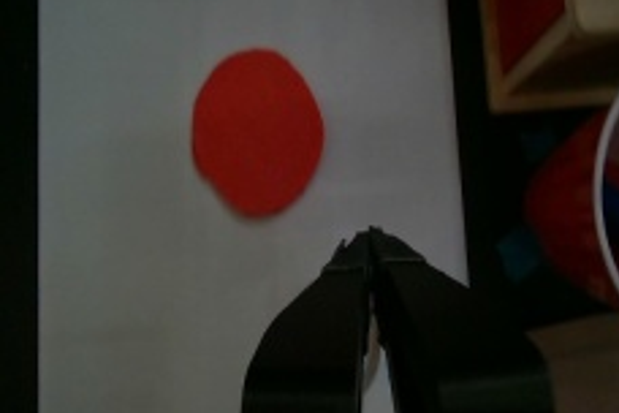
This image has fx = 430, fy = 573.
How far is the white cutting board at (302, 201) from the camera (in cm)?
28.8
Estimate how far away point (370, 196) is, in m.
0.289
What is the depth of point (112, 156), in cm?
28.4
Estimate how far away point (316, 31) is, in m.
0.301
